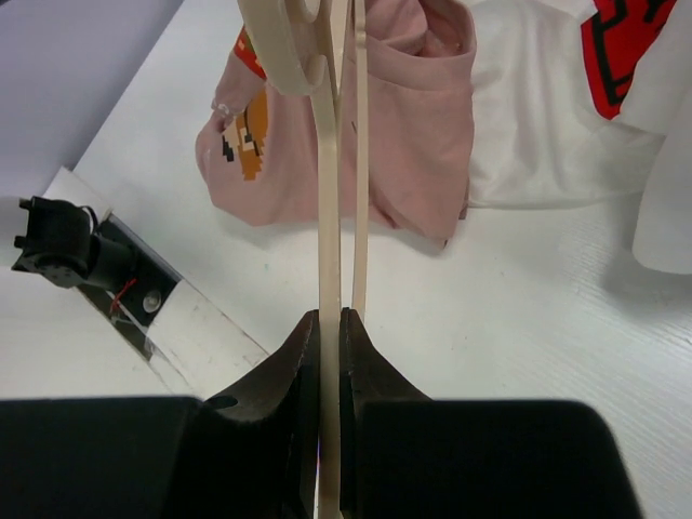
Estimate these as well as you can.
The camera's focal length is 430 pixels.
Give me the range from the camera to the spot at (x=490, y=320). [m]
0.378 meters, roughly.
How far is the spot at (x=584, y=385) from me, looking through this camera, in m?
Depth: 0.336 meters.
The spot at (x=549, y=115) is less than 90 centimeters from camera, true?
Yes.
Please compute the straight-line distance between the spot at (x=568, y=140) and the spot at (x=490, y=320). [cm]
17.7 centimeters or so.
